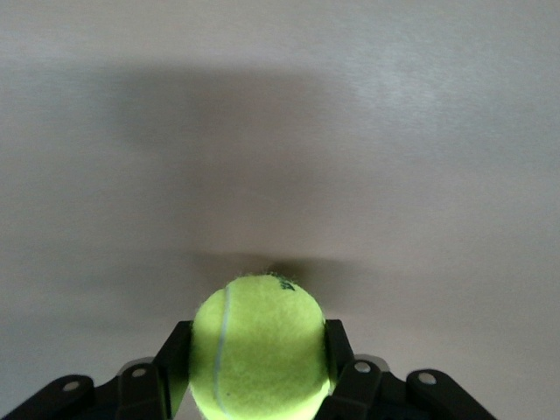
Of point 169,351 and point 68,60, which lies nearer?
point 169,351

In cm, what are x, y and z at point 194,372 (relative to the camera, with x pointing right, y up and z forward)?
(-3.4, -6.2, 13.0)

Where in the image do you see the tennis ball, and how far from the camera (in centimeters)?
(257, 346), 12.4 centimeters

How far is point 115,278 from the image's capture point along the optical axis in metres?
0.184

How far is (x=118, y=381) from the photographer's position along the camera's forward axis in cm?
11.3

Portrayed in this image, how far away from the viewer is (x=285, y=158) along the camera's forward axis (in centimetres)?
16.2

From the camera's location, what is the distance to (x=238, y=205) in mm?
169

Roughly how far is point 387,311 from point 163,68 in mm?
167

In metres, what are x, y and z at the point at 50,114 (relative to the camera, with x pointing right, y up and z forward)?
(-0.109, 0.046, 0.157)

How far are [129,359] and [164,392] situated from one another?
0.105 metres

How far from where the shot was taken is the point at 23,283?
0.610 ft

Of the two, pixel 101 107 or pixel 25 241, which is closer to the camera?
pixel 101 107

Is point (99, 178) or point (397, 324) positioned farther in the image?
point (397, 324)

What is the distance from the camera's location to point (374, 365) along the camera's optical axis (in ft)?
0.375

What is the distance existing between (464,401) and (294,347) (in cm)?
5.7

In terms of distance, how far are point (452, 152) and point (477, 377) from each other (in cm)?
13.9

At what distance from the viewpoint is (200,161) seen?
0.534ft

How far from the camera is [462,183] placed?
164mm
